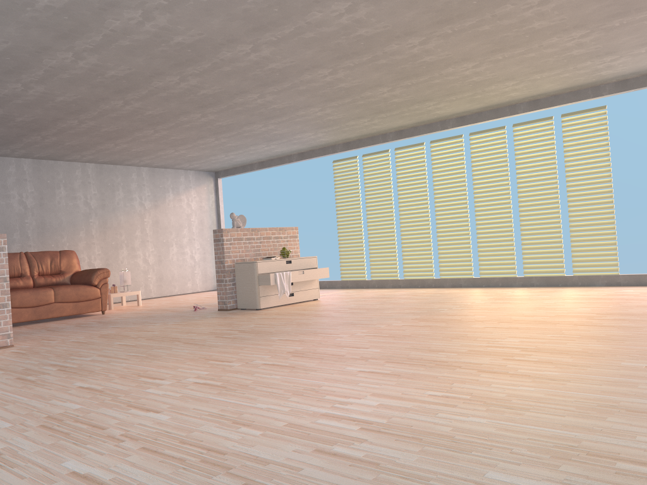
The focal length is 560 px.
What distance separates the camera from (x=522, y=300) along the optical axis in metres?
6.00

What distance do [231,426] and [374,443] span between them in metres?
0.65

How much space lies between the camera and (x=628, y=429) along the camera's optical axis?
1964 mm

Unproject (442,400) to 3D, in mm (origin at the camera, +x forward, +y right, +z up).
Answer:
(2481, 527, -701)

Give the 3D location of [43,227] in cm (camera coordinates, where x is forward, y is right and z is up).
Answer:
(904, -451, 24)

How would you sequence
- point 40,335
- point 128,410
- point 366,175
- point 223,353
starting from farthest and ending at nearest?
point 366,175 > point 40,335 > point 223,353 > point 128,410

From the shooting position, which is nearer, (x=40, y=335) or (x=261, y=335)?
(x=261, y=335)

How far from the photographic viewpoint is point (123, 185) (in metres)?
10.2

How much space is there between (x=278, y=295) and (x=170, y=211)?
455 cm

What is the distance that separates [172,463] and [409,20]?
3763mm

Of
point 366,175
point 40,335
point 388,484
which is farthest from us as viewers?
point 366,175

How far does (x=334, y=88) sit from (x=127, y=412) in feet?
14.7

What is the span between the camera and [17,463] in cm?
206

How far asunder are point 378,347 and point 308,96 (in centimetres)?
359

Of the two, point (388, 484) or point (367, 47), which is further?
point (367, 47)

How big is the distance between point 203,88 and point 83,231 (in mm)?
4862

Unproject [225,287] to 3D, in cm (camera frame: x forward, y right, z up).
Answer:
(718, -126, -57)

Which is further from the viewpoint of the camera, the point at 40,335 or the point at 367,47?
the point at 40,335

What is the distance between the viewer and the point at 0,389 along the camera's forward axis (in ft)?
11.0

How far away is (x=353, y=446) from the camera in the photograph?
199 centimetres

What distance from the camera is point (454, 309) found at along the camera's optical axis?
225 inches

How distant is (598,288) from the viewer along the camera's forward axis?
6.75 meters

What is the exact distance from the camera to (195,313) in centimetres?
713
